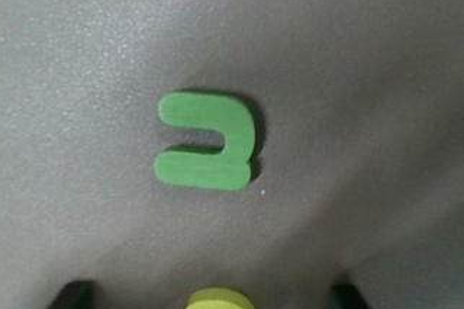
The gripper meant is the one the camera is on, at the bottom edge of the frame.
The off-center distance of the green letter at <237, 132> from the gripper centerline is 0.3 inches to the right.
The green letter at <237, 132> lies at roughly 5.4 inches from the camera.
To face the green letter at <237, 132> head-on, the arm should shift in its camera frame up.
